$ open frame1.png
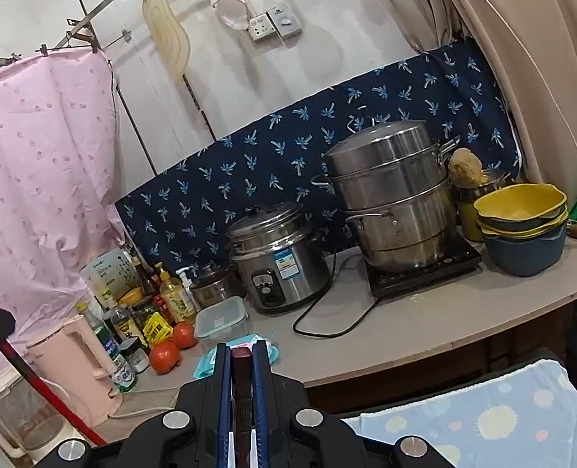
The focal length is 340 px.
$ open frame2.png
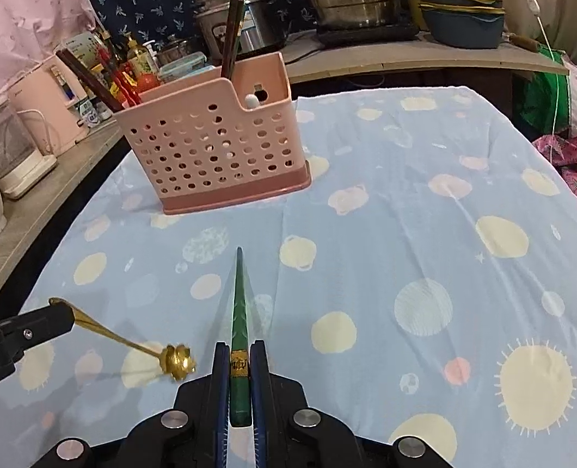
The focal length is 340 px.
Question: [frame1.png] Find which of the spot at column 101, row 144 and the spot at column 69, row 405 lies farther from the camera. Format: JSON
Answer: {"result": "spot at column 101, row 144"}

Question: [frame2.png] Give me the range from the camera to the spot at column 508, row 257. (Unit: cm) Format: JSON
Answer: {"result_cm": 24.3}

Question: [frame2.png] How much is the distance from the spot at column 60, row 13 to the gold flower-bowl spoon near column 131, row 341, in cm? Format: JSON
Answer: {"result_cm": 129.3}

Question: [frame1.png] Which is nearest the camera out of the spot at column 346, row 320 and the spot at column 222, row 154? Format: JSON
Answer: {"result": "spot at column 346, row 320"}

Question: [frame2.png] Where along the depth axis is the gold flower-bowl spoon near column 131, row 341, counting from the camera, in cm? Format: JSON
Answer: {"result_cm": 26.3}

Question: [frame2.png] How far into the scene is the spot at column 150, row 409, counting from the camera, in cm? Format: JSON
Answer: {"result_cm": 21.2}

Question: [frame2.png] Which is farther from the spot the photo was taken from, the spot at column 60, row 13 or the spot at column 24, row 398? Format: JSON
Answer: {"result": "spot at column 60, row 13"}

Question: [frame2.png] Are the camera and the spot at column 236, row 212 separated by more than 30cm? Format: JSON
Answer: {"result": true}

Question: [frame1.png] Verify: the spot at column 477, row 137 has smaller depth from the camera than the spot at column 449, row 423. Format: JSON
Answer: {"result": false}

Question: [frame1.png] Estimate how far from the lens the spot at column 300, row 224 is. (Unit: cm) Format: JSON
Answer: {"result_cm": 90.7}

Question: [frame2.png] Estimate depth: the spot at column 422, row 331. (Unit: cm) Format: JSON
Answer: {"result_cm": 21.8}

